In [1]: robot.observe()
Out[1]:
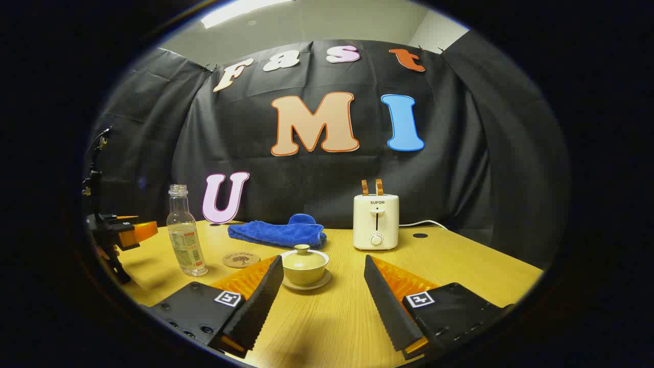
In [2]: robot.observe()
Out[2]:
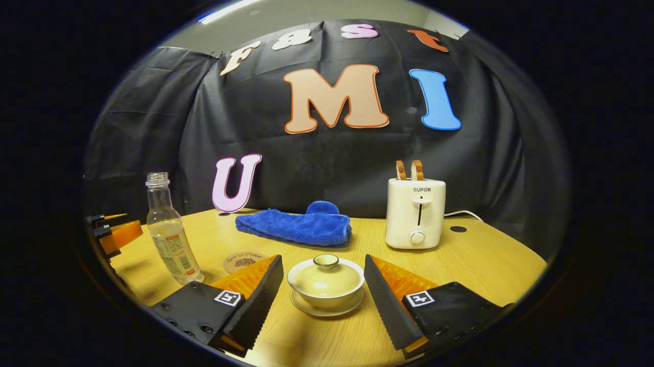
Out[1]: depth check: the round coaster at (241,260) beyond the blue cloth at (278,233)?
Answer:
No
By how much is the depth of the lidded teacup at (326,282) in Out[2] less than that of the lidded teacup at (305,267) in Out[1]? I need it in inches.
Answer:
3.1 inches
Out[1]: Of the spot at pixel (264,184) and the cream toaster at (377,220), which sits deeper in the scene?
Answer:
The spot at pixel (264,184)
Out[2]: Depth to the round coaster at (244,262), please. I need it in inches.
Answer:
About 10.5 inches
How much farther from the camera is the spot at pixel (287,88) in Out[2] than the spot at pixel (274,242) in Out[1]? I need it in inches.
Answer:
4.8 inches
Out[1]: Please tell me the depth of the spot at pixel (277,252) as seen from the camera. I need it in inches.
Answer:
About 16.4 inches
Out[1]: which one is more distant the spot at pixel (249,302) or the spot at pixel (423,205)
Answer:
The spot at pixel (423,205)
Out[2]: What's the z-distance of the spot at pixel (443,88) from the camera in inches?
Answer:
About 16.3 inches
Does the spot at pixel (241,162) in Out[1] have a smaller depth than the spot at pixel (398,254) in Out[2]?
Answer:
No
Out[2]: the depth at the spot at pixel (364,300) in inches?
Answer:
About 6.9 inches
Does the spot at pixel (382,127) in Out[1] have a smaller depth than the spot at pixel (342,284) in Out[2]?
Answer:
No
